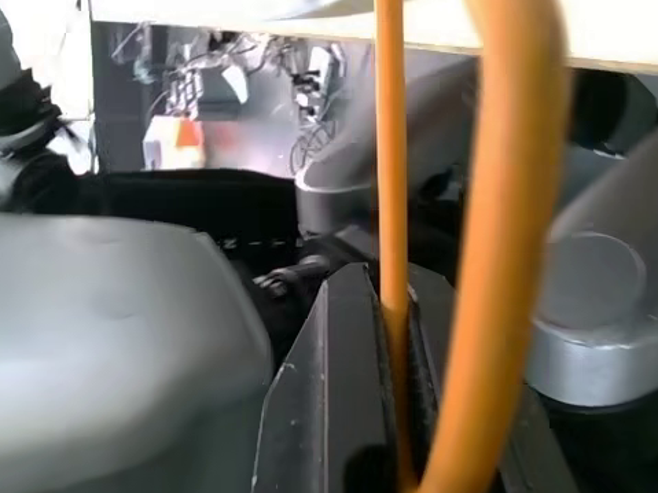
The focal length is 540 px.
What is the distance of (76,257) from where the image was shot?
10.89 inches

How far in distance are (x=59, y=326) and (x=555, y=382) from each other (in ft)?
0.751

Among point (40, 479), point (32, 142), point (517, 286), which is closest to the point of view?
point (517, 286)

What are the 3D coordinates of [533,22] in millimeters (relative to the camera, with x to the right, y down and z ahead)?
(21, -23, 54)

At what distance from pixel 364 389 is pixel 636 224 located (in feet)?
0.819

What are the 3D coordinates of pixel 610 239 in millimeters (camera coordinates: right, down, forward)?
(137, -3, 264)

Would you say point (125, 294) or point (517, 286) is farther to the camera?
point (125, 294)

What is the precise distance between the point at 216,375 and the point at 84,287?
7.9 centimetres

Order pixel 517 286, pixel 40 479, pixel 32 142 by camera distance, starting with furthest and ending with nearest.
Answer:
pixel 32 142
pixel 40 479
pixel 517 286

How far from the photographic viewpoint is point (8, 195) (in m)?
0.414

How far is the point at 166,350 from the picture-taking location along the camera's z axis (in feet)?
0.774

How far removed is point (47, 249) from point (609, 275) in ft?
0.916

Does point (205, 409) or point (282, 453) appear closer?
point (282, 453)

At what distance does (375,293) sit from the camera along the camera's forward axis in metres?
0.078

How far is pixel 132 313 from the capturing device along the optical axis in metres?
0.249

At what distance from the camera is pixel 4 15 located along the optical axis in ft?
1.165

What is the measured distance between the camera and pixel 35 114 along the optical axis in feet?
1.337

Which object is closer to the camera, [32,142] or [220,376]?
[220,376]

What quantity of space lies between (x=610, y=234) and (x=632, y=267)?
2.2 centimetres

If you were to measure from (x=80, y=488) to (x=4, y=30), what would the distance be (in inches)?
12.28

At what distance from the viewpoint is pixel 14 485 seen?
0.191 meters

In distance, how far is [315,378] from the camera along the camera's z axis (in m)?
0.067

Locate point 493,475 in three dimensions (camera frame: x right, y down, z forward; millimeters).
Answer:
(17, 24, 58)
